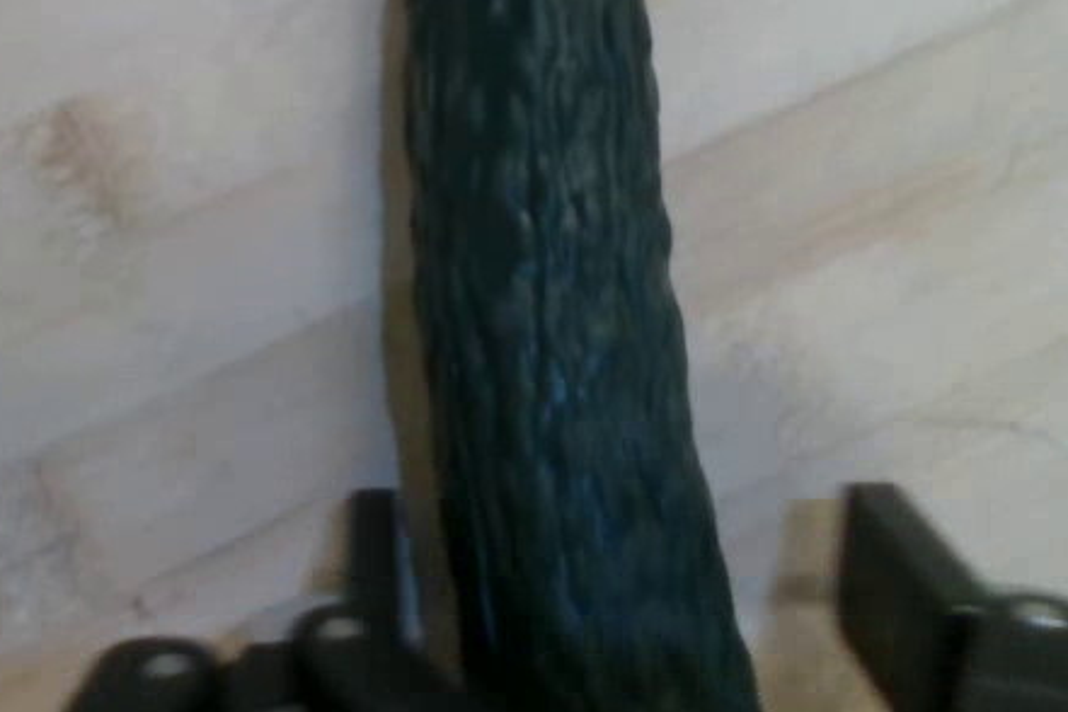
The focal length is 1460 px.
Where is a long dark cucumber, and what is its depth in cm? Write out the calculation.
Position in the image: (580, 524)
Endpoints: (418, 282), (669, 241)
Apparent span = sqrt((669 - 418)**2 + (282 - 241)**2) = 254 px
True span ~ 3.3 cm
Depth = focal length * true span / apparent span = 1460 * 3.3 / 254 = 19.0 cm
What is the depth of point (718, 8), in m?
0.233
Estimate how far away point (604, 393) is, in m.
0.181
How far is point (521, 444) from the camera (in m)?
0.180
